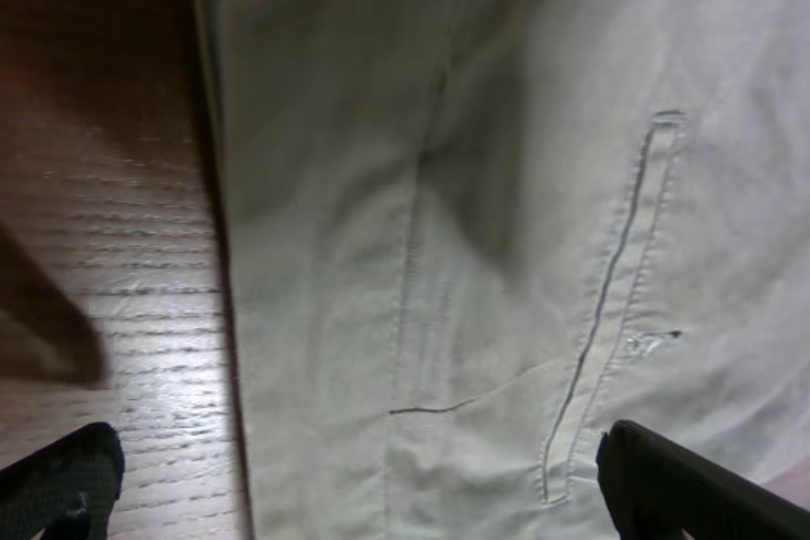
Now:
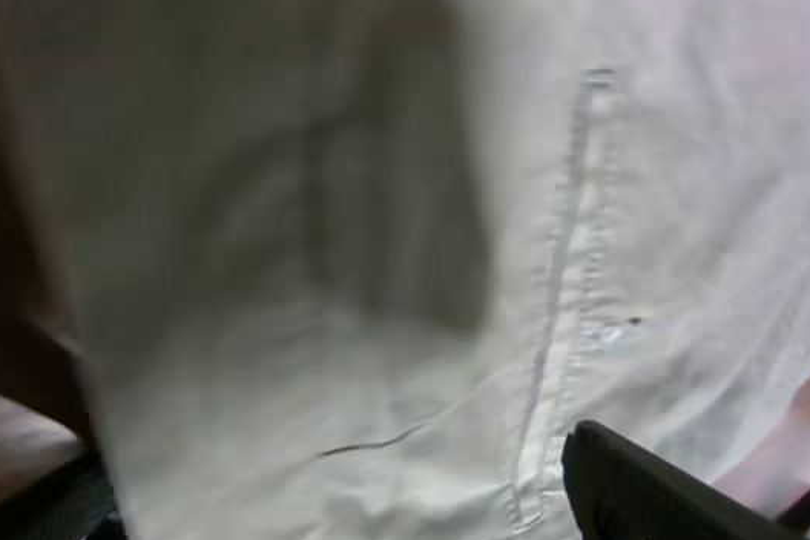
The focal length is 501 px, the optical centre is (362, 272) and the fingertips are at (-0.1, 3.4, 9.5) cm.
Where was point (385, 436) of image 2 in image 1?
[443, 404]
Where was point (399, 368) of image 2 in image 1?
[462, 351]
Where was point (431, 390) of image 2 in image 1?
[486, 372]
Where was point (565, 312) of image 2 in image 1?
[608, 319]
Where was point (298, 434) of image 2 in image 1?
[375, 393]
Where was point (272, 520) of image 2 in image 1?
[346, 460]
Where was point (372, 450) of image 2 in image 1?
[431, 414]
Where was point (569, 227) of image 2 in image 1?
[621, 246]
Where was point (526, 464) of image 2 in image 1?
[557, 449]
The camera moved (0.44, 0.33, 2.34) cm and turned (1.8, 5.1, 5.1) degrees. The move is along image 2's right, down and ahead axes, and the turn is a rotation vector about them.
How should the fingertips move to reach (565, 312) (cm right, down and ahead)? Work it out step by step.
In image 1: (608, 319)
Lens distortion: small, but the parallax is too slight for a reliable depth
Depth by eye ≈ 13.9 cm
Right of the camera = (x - centre x) · depth / focal length = (565 - 362) · 13.9 / 501 = 5.6 cm
Down from the camera = (y - centre y) · depth / focal length = (312 - 272) · 13.9 / 501 = 1.1 cm
Offset = (right, down, depth) - fingertips = (5.6, 1.1, 13.9) - (-0.1, 3.4, 9.5) = (5.7, -2.3, 4.4) cm
Between the fingers? no
